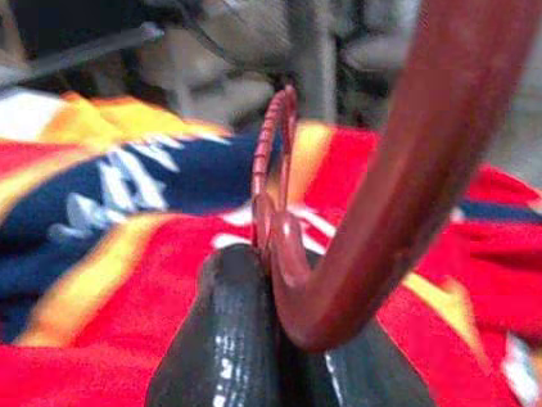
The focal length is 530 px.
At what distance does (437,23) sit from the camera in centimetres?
4.8

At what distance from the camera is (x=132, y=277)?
0.752 feet

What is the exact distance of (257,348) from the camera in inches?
2.55

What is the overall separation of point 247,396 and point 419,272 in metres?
0.177

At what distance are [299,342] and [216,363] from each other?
0.010 metres

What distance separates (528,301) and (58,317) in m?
0.212

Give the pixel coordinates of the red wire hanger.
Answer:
(376, 175)

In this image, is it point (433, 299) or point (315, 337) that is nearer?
point (315, 337)

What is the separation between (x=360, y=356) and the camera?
0.063 m

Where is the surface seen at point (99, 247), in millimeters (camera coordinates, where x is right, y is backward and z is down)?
(-86, -252, 22)

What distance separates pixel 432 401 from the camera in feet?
0.214

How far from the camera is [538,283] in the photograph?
0.826 feet

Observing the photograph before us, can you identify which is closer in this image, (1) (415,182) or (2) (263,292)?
(1) (415,182)

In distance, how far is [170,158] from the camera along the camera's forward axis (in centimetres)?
29.9

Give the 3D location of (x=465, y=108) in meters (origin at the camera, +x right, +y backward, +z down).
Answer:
(0.017, -0.047, -0.008)

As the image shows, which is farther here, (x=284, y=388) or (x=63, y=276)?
(x=63, y=276)

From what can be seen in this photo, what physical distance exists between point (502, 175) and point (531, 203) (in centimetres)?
2.4

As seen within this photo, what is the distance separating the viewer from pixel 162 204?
288mm
